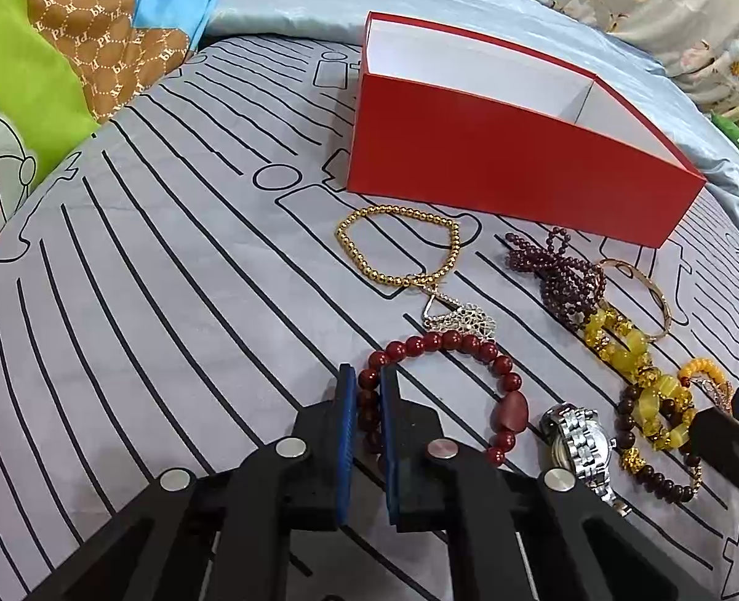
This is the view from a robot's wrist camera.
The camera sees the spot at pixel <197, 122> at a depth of 211 mm.
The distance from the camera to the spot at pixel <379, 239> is 172 mm.
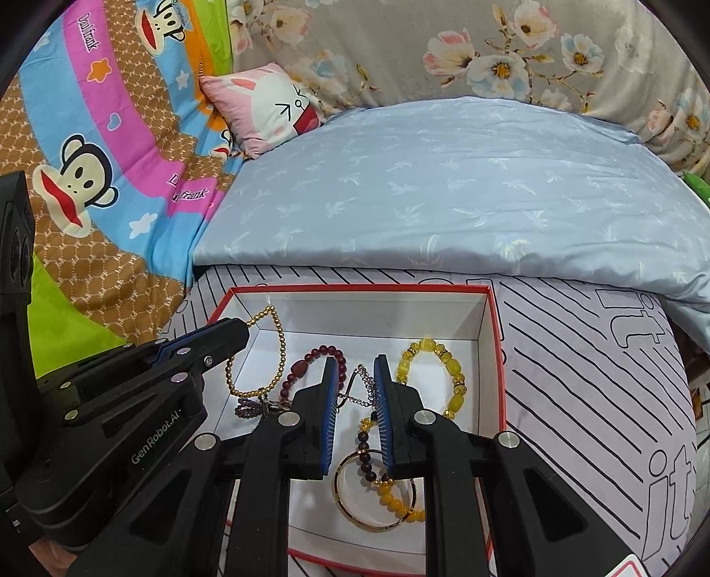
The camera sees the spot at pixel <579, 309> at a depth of 206 mm.
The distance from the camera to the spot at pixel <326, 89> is 790 mm.
